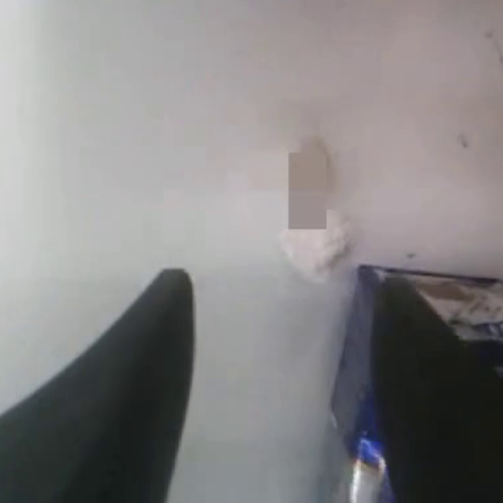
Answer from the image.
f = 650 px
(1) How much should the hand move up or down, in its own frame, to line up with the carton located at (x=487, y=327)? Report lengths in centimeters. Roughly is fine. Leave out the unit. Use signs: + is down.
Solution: 2
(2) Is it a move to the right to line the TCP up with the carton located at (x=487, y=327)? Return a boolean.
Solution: True
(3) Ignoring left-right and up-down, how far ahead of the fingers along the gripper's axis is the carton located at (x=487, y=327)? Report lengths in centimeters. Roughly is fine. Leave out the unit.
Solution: 3
